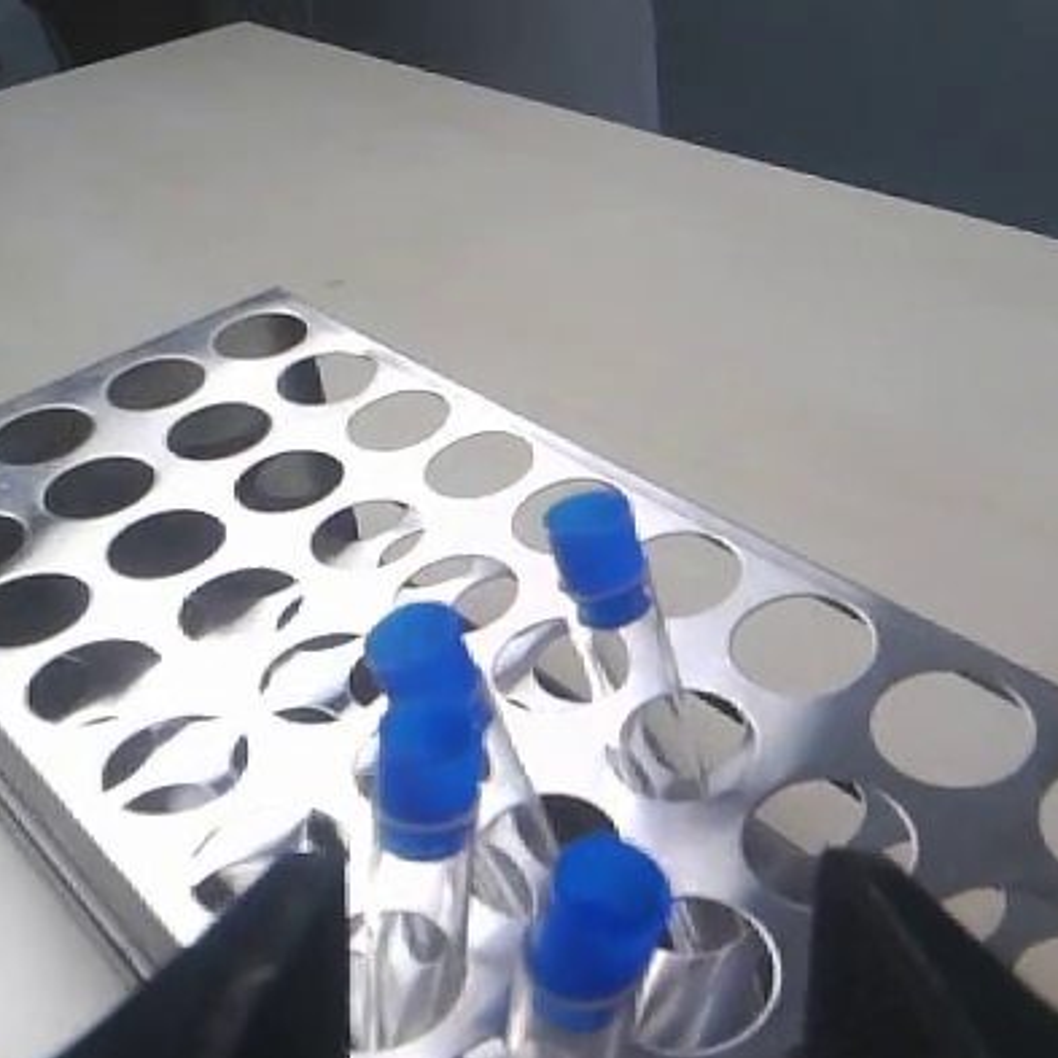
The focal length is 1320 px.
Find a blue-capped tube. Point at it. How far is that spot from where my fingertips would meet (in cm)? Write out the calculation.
Where the fingertips would meet: at (583, 943), depth: about 12.0 cm
Blue-capped tube: at (601, 922), depth: about 12.1 cm
Ahead = object depth - fingertip depth = 12.1 - 12.0 = 0.1 cm
Right of the fingertips: about 0.2 cm
Down from the fingertips: about -0.2 cm
Total distance = sqrt(ahead^2 + right^2 + down^2) = sqrt(0.1^2 + 0.2^2 + (-0.2)^2) = 0.3 cm
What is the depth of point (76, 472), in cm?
26.0
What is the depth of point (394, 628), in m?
0.155
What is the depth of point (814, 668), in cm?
32.3
